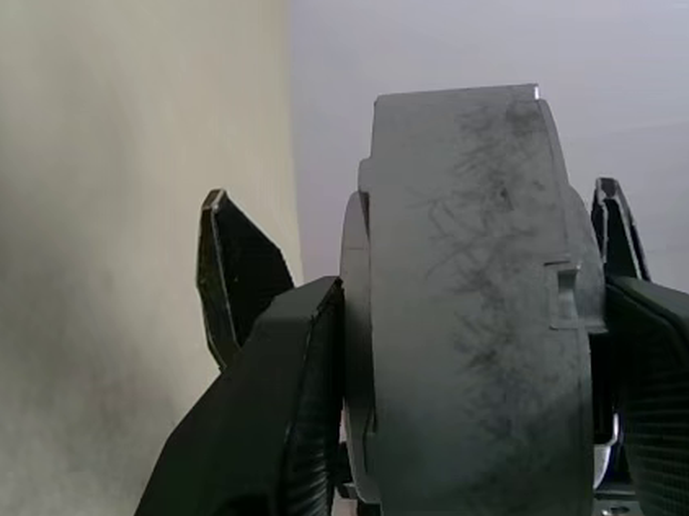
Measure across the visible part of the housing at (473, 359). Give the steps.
Physical size ≈ 2.8 cm
Endpoints: (372, 367), (590, 350)
Size in the image = √((590 - 372)² + (367 - 350)²) = 219 px
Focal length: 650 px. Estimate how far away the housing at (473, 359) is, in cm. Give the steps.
Depth = focal length · physical size / size in the image = 650 · 2.8 / 219 = 8.3 cm
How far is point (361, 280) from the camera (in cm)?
9.6
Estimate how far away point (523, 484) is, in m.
0.082
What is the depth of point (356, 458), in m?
0.092
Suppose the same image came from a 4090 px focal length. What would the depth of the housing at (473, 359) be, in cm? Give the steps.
Depth = focal length · physical size / size in the image = 4090 · 2.8 / 219 = 52.3 cm
